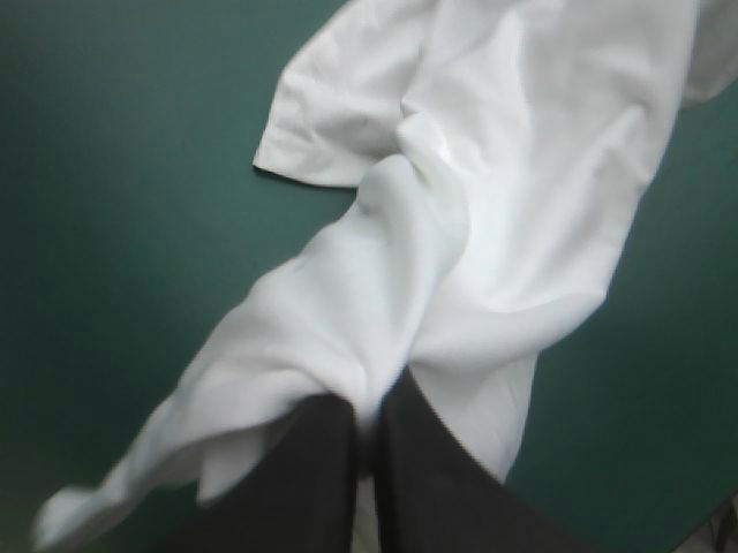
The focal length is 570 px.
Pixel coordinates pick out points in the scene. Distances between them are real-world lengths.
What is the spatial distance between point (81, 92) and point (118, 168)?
0.048 m

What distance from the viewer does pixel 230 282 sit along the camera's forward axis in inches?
13.32

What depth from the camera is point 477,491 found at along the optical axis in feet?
0.233

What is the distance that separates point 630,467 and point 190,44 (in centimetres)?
37.1

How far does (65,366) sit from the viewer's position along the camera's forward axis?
319 millimetres

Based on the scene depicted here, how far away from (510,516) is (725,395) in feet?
1.231

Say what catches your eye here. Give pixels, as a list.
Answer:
- T-shirt (486, 220)

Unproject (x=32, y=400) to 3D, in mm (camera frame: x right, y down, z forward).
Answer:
(-181, 83, 315)

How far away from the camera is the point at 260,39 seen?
352mm

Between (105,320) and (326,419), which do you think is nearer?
(326,419)

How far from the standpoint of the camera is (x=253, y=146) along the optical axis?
34.7cm

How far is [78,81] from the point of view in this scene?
0.330 m

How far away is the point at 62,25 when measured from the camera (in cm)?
32.9

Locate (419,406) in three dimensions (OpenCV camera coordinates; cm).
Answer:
(0.9, 2.6, 9.5)

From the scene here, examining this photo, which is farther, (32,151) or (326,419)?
(32,151)

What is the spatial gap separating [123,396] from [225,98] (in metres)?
0.184

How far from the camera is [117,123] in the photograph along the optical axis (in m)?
0.333
